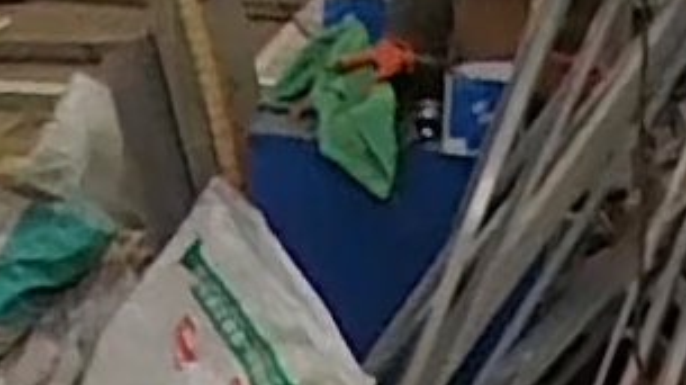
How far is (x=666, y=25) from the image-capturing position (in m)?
1.989

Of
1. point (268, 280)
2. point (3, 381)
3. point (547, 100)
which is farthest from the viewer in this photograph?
point (3, 381)

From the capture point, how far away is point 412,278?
83.93 inches

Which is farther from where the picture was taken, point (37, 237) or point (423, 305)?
point (37, 237)

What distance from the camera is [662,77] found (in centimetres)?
198.5

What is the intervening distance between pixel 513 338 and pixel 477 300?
0.103 metres

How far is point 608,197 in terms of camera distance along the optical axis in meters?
2.032

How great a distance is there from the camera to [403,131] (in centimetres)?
237.5

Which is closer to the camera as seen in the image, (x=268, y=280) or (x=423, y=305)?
(x=423, y=305)

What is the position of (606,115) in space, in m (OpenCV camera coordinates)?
(0.374, -0.108, 1.985)

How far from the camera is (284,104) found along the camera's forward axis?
243.9 centimetres

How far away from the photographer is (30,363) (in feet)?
8.738

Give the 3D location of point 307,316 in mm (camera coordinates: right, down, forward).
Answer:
(-56, 193, 2224)

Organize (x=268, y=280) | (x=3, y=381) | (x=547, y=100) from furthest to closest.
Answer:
1. (x=3, y=381)
2. (x=268, y=280)
3. (x=547, y=100)

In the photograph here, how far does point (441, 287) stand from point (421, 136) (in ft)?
1.246

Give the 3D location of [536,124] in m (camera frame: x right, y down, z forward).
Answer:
(0.273, -0.095, 1.980)

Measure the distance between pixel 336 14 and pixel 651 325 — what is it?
872 millimetres

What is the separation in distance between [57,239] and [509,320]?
1041 mm

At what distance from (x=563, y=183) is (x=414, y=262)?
30.5cm

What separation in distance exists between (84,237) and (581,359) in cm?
104.3

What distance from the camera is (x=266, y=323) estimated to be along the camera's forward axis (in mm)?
2221

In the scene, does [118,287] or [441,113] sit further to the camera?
[118,287]

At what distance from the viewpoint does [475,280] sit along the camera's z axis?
201.2cm
